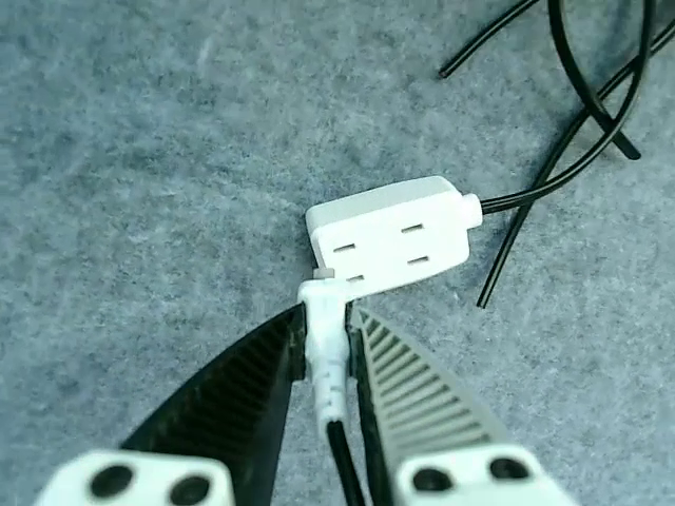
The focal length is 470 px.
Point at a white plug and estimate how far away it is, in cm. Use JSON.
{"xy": [390, 236], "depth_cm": 15.1}
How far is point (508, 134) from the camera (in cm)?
18.0
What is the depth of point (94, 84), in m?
0.14
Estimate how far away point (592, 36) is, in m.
0.18
